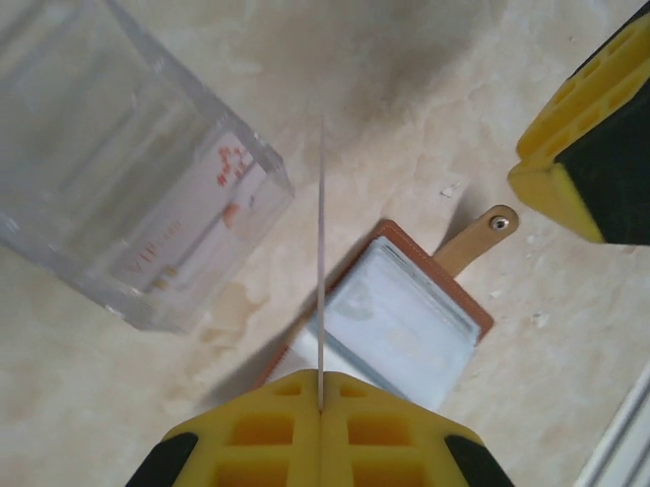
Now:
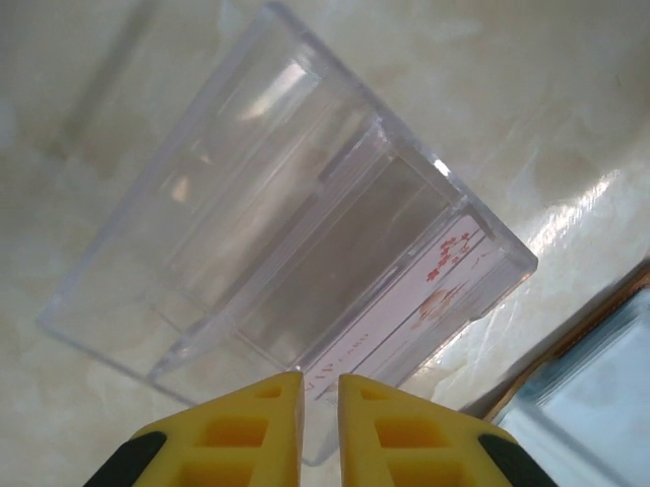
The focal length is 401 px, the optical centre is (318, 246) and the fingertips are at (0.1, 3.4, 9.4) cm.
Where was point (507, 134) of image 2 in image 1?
[283, 130]
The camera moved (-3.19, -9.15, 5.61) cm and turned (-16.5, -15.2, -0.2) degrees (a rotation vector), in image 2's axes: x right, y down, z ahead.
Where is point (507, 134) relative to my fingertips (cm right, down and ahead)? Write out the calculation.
In image 1: (283, 130)
Lens distortion: small
Corrected for the turn = (283, 130) rotated by (16.5, 15.2, 0.2) degrees = (394, -14)
Disparity in y = -14 - 134 = -148 px
Pixels from centre = -14 - 246 = -260 px
Depth = (focal length · move down - pixels from centre · move ahead) / disparity = (401 · (-9.15) - (-260) · 5.61) / (-148) = (-3669.15 - (-1458.6)) / (-148) = -2210.55 / (-148) = 14.9 cm
Right of the camera = (x - centre x) · depth / focal length = (507 - 318) · 14.9 / 401 = 7.0 cm
Down from the camera = (y - centre y) · depth / focal length = (134 - 246) · 14.9 / 401 = -4.2 cm
From the fingertips = (right, down, depth) - fingertips = (7.0, -4.2, 14.9) - (0.1, 3.4, 9.4) = (6.9, -7.6, 5.5) cm
Between the fingers? no
